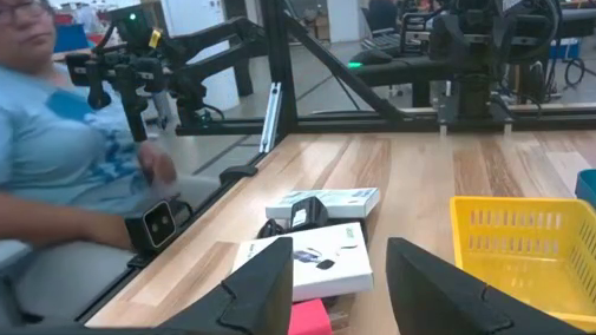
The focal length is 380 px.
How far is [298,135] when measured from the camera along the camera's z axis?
2.630 ft

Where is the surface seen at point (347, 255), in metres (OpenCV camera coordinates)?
(0.041, 0.073, 0.316)

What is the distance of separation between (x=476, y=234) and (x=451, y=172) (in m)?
0.199

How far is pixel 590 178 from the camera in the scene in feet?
1.162

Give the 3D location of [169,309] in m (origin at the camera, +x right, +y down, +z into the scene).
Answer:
(-0.118, 0.130, 0.346)

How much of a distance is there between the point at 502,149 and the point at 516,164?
0.209 ft

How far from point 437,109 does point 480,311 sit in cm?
72.7

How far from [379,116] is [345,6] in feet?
10.824

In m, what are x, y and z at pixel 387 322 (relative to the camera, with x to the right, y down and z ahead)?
(0.072, 0.124, 0.301)

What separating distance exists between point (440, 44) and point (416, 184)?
19.6 cm

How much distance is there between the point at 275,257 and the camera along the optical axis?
0.089m

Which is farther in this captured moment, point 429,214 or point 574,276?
point 429,214

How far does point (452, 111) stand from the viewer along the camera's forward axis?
2.313 feet

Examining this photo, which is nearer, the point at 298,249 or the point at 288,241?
the point at 288,241

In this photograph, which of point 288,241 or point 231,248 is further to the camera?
point 231,248

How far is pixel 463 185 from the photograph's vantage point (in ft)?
1.656

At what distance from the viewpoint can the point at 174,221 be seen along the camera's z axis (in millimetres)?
464

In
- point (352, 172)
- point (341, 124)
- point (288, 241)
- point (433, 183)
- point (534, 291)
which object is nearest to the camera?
point (288, 241)

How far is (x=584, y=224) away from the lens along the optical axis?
0.319 meters

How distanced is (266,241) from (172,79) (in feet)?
1.968

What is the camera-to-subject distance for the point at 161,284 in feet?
1.254

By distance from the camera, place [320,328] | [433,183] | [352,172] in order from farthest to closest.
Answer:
[352,172] → [433,183] → [320,328]

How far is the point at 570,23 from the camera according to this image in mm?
1082
